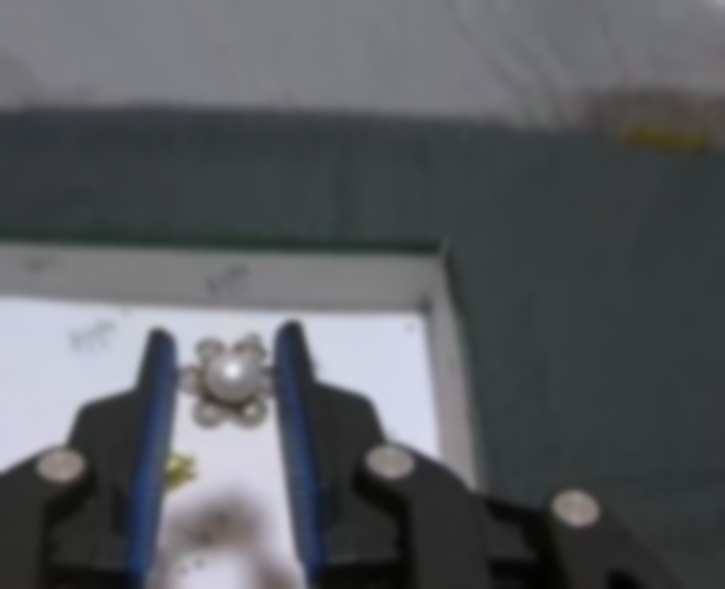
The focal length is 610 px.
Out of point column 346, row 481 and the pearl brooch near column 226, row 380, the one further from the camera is the pearl brooch near column 226, row 380.
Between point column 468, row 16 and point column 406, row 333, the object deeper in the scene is point column 468, row 16.
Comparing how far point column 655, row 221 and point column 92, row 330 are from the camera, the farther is point column 655, row 221.
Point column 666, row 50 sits 32.1 centimetres from the camera.
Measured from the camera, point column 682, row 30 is 31.4 centimetres away.
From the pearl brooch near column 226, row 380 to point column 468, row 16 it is 27.3 centimetres.
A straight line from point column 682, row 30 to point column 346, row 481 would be 35.6 centimetres long.
